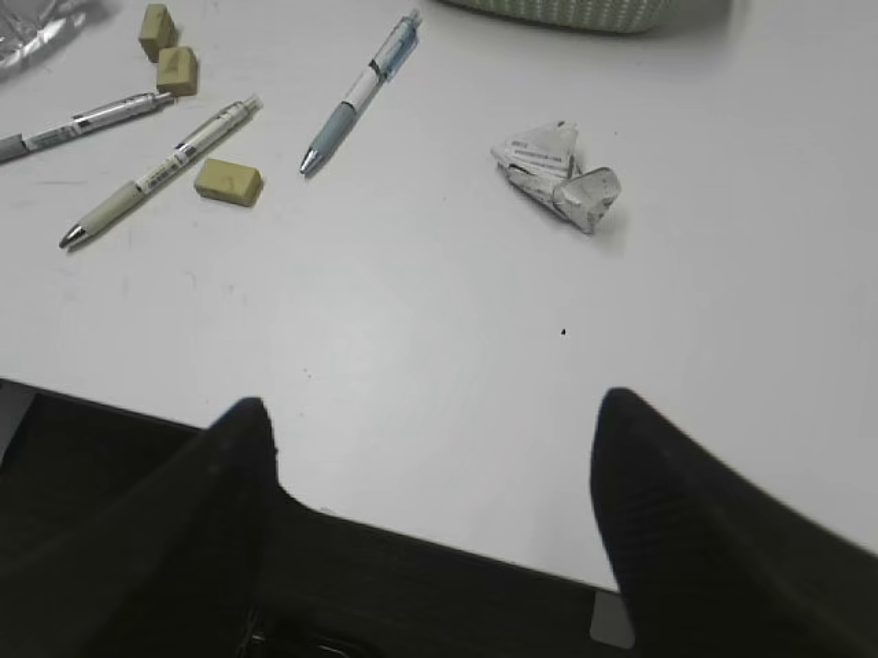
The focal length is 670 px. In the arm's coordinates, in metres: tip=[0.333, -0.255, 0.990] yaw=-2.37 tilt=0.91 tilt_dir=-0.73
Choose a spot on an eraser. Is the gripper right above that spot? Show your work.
Eraser: at (224, 181)
Spot straight below the gripper: (487, 624)
Gap right in the image ≈ -0.134 m
Gap up in the image ≈ 0.211 m
Image right, in the arm's axes = (cos(yaw), sin(yaw)) = (cos(-2.37), sin(-2.37)) = (-0.717, -0.697)
Image up, in the arm's axes = (-sin(yaw), cos(yaw)) = (0.697, -0.717)
Move = gap right · image right + gap up · image up = -0.134 · (-0.717, -0.697) + 0.211 · (0.697, -0.717) = (0.243, -0.058) m
New position = tip + move = (0.333, -0.255) + (0.243, -0.058) = (0.576, -0.313) m
Length of the move = √(0.243² + (-0.058)²) = 0.250 m
Lined up (within 0.02 m)? 0.250 ≥ 0.02, so no
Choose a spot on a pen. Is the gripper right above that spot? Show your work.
Pen: at (229, 117)
Spot straight below the gripper: (487, 624)
Gap right in the image ≈ -0.137 m
Gap up in the image ≈ 0.262 m
Image right, in the arm's axes = (cos(yaw), sin(yaw)) = (cos(-2.37), sin(-2.37)) = (-0.717, -0.697)
Image up, in the arm's axes = (-sin(yaw), cos(yaw)) = (0.697, -0.717)
Move = gap right · image right + gap up · image up = -0.137 · (-0.717, -0.697) + 0.262 · (0.697, -0.717) = (0.281, -0.092) m
New position = tip + move = (0.333, -0.255) + (0.281, -0.092) = (0.614, -0.347) m
Length of the move = √(0.281² + (-0.092)²) = 0.296 m
Lined up (within 0.02 m)? 0.296 ≥ 0.02, so no
